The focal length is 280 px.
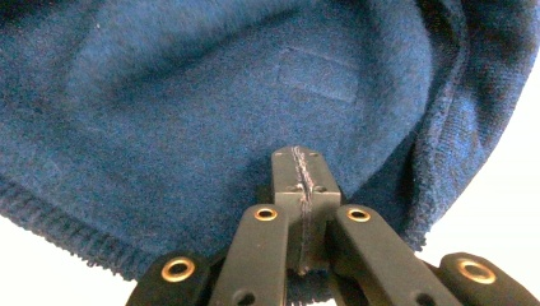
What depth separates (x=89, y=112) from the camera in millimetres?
93

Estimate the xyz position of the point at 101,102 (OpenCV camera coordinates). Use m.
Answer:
(-0.057, -0.017, 0.093)

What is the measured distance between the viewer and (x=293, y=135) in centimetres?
10.3

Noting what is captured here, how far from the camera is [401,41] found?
11.5 cm

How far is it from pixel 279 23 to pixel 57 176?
97 mm

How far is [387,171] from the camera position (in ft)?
0.338

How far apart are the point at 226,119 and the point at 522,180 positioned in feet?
0.490

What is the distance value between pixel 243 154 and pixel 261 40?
48 millimetres

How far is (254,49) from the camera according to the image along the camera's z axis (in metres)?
0.109

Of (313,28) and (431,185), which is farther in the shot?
(313,28)

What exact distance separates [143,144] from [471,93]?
0.131 metres

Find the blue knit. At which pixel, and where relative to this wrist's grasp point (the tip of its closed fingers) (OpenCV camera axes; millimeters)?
[192,115], offset (-37, -21, -14)

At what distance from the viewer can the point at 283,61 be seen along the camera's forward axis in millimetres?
109

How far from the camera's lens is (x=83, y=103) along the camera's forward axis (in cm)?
9.2

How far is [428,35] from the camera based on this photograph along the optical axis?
0.128m

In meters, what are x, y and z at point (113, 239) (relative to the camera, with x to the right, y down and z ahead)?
(-0.049, 0.027, 0.085)

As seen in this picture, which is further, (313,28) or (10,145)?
(313,28)
